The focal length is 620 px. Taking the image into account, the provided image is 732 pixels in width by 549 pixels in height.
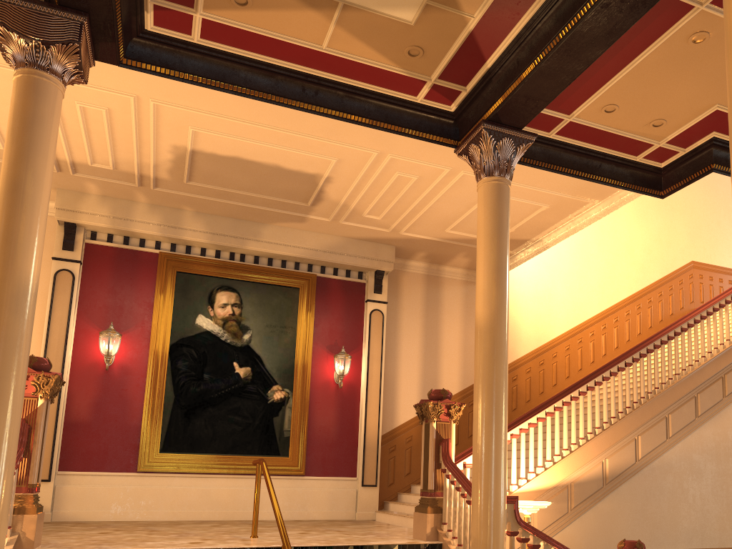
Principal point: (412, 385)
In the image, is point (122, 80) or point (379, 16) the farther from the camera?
point (122, 80)

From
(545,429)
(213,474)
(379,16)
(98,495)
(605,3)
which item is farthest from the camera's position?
(545,429)

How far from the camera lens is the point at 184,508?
31.2 feet

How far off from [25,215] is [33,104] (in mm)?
917

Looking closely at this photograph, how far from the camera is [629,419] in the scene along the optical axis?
8502 mm

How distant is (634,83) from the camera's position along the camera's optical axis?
626 centimetres

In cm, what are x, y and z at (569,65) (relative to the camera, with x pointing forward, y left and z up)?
(554, -134, 285)

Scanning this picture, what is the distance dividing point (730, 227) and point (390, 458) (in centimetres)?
1054

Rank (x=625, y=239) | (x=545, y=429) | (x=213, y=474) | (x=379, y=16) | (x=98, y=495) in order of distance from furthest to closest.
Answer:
(x=625, y=239), (x=545, y=429), (x=213, y=474), (x=98, y=495), (x=379, y=16)

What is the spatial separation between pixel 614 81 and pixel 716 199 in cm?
1069

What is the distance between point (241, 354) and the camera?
399 inches

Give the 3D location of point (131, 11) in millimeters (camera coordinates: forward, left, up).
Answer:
(5327, 2471, 3201)

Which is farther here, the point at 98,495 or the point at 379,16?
the point at 98,495

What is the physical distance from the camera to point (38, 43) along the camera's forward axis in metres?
4.91

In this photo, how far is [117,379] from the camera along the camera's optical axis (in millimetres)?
9400

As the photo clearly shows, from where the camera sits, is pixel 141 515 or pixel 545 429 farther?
pixel 545 429

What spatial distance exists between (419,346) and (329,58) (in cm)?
626

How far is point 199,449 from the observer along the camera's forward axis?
9711 millimetres

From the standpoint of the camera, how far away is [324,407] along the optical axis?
1058 cm

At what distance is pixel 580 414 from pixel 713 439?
7.89 feet

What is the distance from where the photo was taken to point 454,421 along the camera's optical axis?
24.2 feet

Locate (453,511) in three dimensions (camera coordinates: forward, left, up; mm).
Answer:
(6876, -447, -1397)

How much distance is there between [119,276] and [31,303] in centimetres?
512
